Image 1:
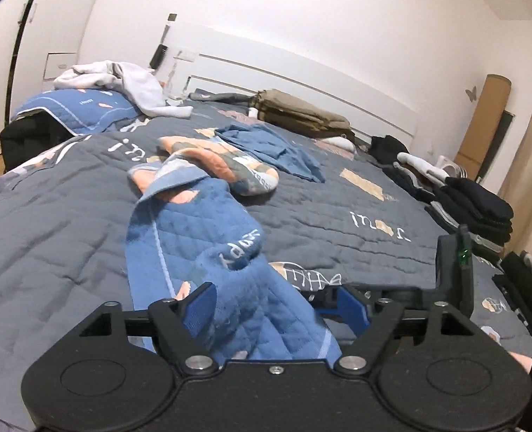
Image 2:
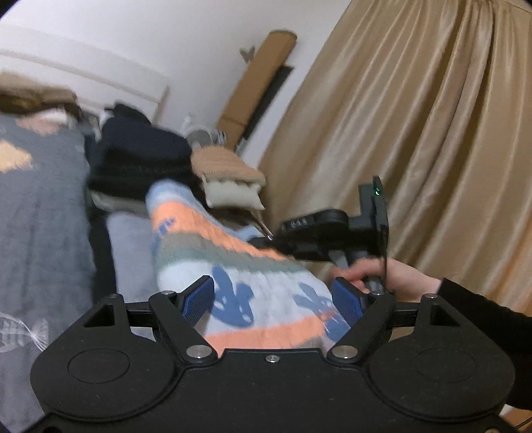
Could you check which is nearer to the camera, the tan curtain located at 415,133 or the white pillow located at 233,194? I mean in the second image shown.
tan curtain
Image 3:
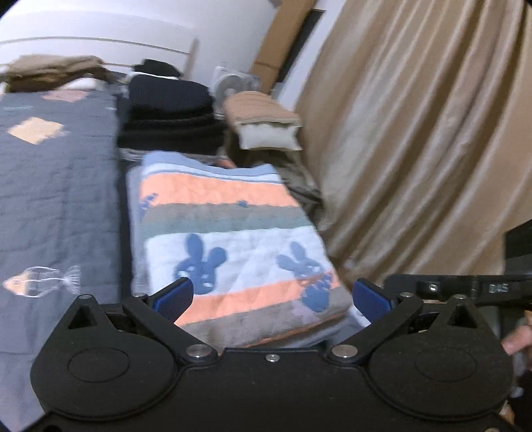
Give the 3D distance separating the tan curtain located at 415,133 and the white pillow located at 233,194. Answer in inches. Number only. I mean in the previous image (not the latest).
36.2
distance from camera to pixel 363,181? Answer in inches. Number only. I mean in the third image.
41.1
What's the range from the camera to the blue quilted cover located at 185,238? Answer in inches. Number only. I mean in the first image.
10.9
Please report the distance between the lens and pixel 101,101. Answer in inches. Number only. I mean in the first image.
26.5
